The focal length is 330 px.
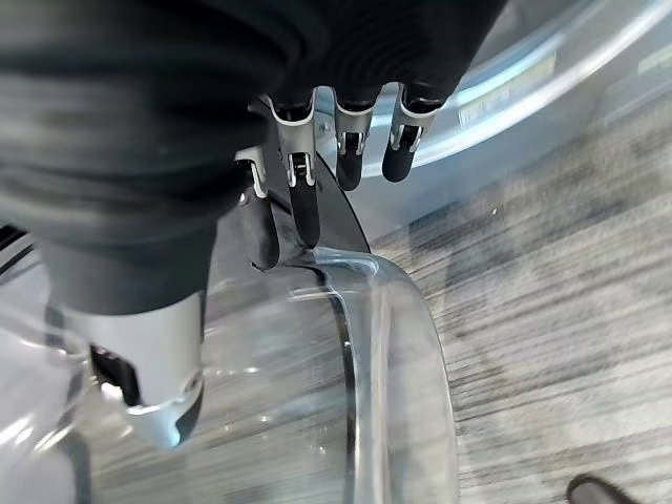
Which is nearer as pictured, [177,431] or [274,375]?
[177,431]

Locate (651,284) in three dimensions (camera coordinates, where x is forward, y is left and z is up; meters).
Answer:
(0.408, -0.411, -0.020)

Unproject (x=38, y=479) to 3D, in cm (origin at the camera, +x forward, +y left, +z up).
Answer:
(17.6, 15.2, -11.4)

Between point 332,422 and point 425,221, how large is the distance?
1.556 feet

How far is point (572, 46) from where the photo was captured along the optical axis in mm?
240

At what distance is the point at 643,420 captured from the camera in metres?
0.399

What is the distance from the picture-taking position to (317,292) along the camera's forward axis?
0.421 ft

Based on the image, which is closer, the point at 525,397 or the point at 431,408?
the point at 431,408

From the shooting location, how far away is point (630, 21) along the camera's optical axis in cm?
22.5

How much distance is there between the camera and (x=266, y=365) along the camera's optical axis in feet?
0.490

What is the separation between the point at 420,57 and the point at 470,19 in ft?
0.034

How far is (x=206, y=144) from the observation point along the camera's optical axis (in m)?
0.053

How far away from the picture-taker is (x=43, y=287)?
167 mm

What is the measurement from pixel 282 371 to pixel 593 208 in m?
0.504

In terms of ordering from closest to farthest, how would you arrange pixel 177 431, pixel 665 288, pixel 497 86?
pixel 177 431 < pixel 497 86 < pixel 665 288

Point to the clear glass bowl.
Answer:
(314, 389)

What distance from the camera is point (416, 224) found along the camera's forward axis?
0.552 metres

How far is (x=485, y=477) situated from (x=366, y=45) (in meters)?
0.583
